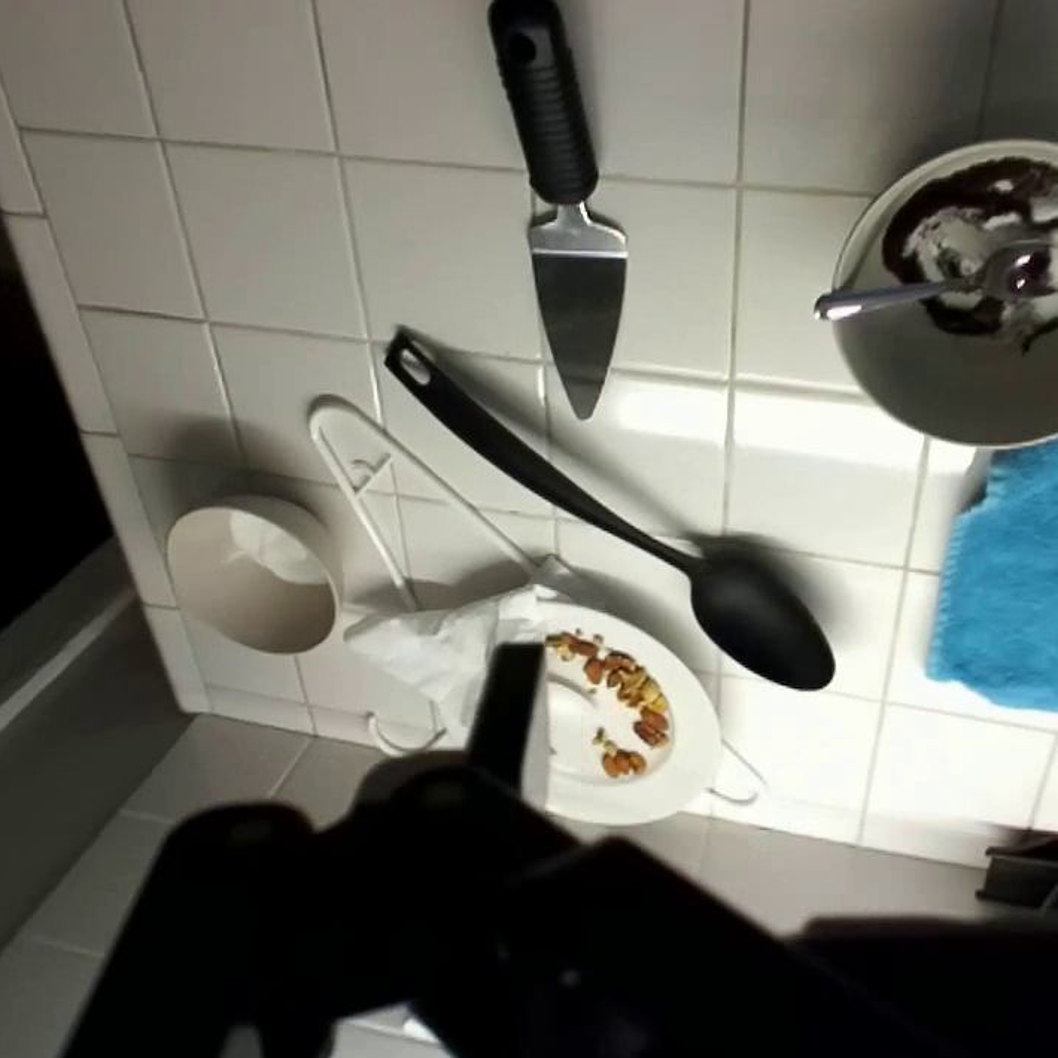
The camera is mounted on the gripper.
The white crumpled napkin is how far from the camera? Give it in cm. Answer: 73.0 cm.
